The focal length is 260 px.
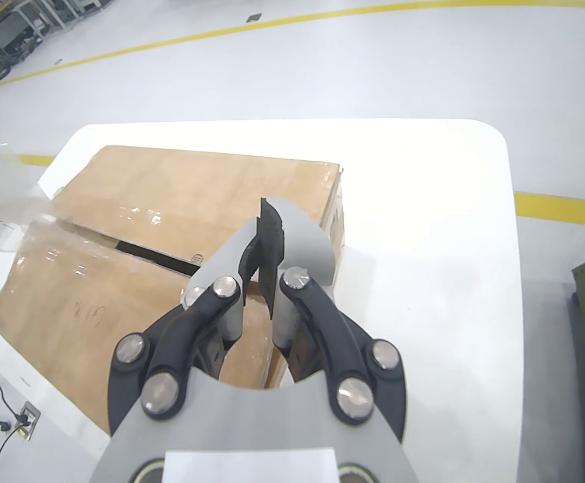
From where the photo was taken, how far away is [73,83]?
82.21 inches

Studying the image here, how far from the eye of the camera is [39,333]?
0.676 feet

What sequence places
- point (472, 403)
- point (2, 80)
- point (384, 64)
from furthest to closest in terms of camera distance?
point (2, 80) → point (384, 64) → point (472, 403)

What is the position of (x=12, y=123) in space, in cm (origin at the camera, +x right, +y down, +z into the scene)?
(-277.6, -115.0, 205.7)

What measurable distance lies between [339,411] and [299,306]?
0.093 ft

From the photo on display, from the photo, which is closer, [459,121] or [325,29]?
[459,121]

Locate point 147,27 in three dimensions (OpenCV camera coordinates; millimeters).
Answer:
(-1471, -2173, 2228)

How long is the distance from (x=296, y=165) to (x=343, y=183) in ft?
0.63

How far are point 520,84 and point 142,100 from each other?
7.385 feet

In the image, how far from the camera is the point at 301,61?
4.915 feet

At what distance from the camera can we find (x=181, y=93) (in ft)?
5.33

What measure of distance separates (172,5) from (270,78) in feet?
6.81

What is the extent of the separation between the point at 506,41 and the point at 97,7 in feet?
15.65

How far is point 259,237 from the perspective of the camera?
4.21 inches

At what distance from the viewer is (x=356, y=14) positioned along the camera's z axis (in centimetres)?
159.0

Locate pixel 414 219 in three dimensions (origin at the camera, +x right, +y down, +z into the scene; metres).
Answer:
(0.160, -0.030, 0.353)

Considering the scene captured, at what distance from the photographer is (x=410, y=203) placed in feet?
1.19

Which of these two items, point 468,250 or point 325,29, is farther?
point 325,29

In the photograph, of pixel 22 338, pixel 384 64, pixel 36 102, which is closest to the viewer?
pixel 22 338

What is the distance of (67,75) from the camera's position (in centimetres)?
220.3

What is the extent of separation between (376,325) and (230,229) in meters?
0.21

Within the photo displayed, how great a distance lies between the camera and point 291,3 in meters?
1.82
